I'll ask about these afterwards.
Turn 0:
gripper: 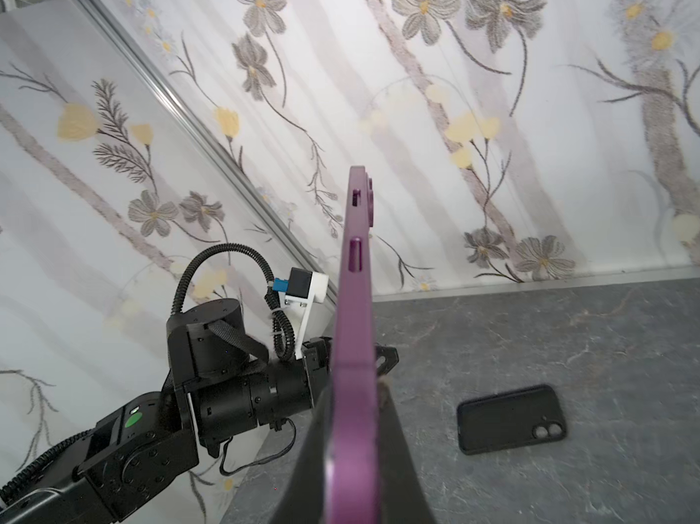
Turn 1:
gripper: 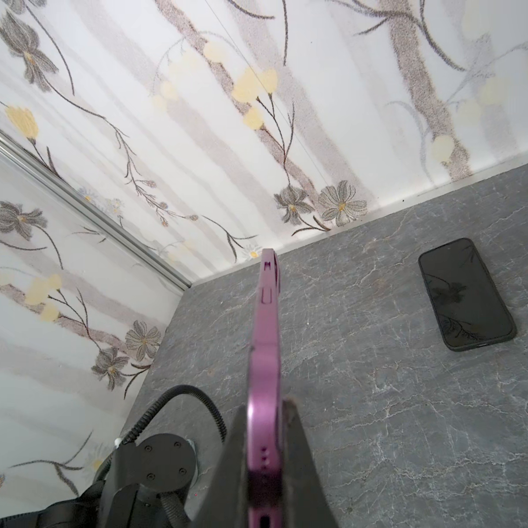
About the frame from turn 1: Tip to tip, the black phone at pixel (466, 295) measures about 145 millimetres.
